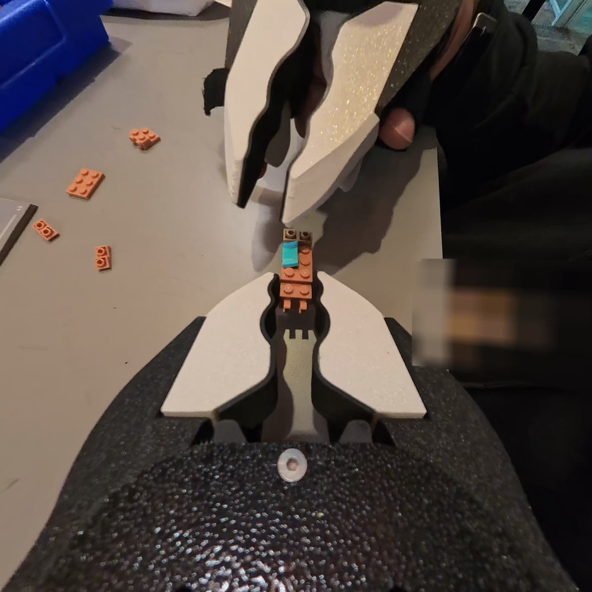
Operator: Report the depth value at the surface at (51, 182). Give it in millimeters. Number only.
Robot: 188
Operator: Report the depth value at the surface at (248, 188). Give it in millimeters. Number only.
Robot: 122
Operator: Report the depth value at the surface at (345, 319). Give it in millimeters. Number only.
Robot: 93
Operator: Report the depth value at the surface at (229, 174). Give it in millimeters. Number only.
Robot: 119
Operator: Report the depth value at the surface at (103, 264). Give it in millimeters. Number only.
Robot: 162
Operator: Report the depth value at the surface at (244, 573). Give it in millimeters. Number only.
Robot: 37
Operator: In this picture, how far from the camera is the surface at (36, 437), in millimeters? Number only.
Robot: 131
Operator: How distant is the surface at (248, 188) from the surface at (36, 437), in millimeters? Number only.
Robot: 171
